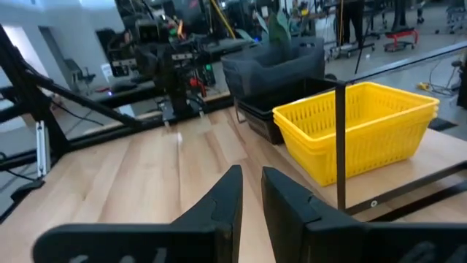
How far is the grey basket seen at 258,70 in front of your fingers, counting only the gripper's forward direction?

around 36.6 cm

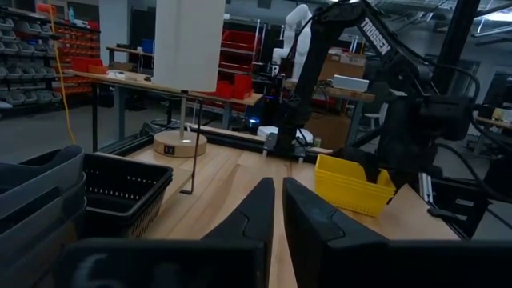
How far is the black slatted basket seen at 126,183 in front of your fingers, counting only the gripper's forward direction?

around 19.6 cm

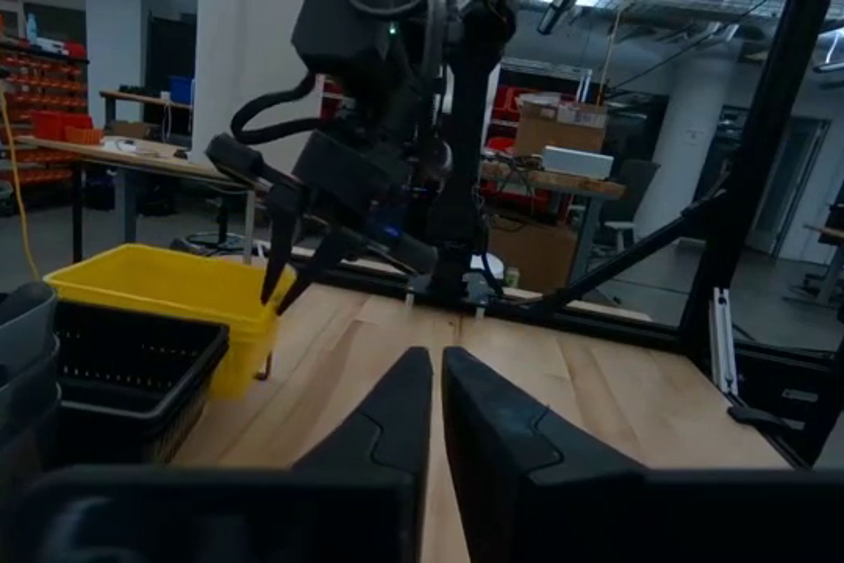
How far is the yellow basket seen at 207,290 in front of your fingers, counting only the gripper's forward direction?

around 35.3 cm

